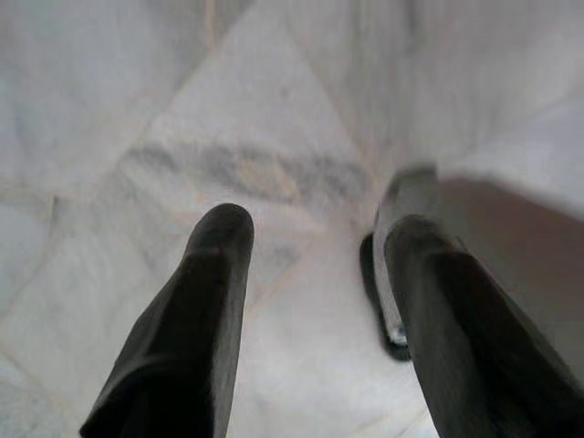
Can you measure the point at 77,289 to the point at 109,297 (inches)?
About 2.4 in.
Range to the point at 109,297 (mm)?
Approximately 605 mm.
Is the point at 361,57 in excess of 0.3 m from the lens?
Yes.
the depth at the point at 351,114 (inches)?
The depth is 21.4 in.
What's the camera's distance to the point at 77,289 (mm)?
About 612 mm.
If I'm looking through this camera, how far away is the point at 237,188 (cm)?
The camera is 57.0 cm from the point at 237,188.
